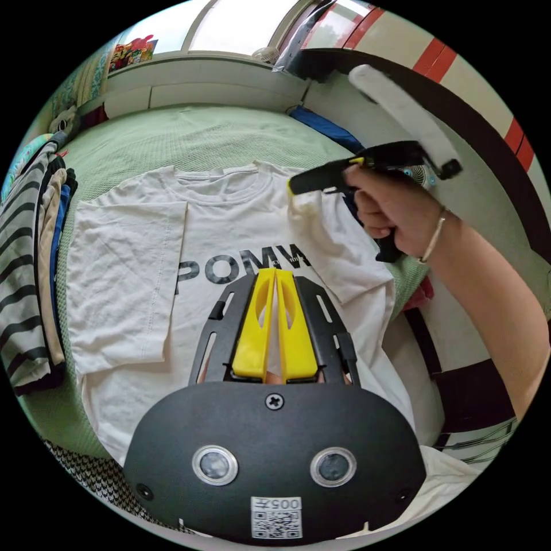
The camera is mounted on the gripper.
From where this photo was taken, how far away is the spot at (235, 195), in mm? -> 265 mm
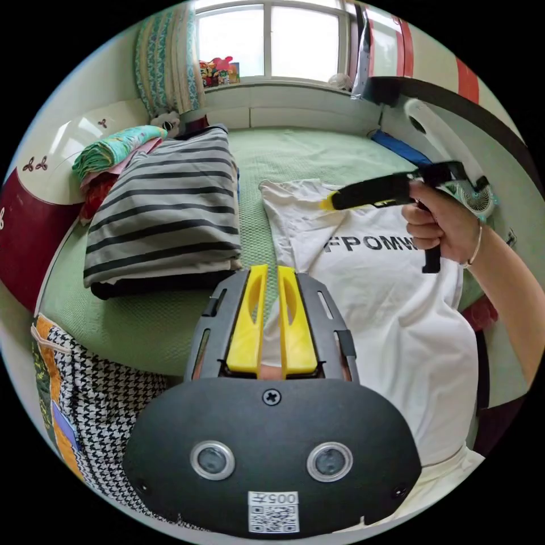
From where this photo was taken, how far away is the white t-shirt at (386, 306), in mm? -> 234 mm
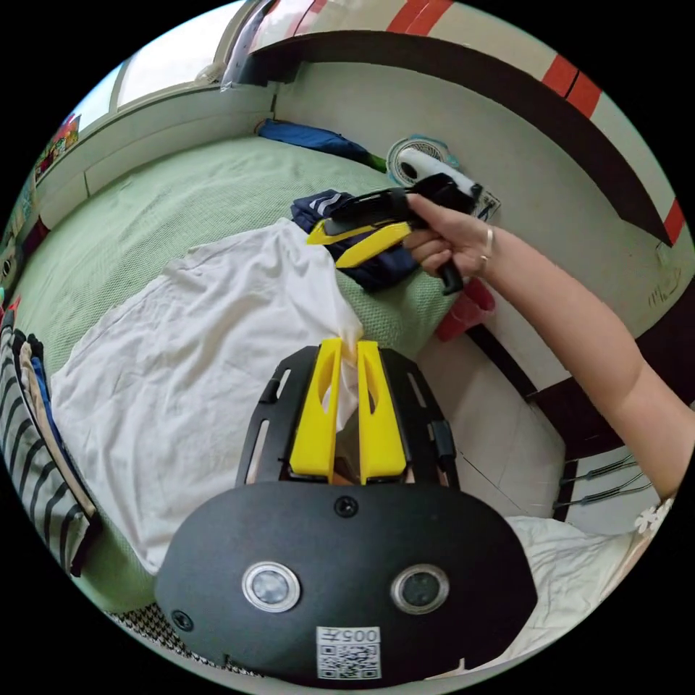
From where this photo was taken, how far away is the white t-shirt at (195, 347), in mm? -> 231 mm
